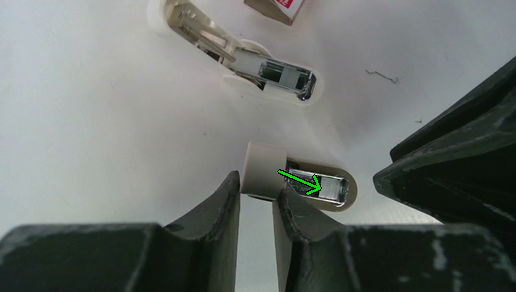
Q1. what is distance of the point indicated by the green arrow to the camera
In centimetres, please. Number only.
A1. 17.0

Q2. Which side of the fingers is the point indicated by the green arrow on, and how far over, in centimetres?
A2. 4.1 right

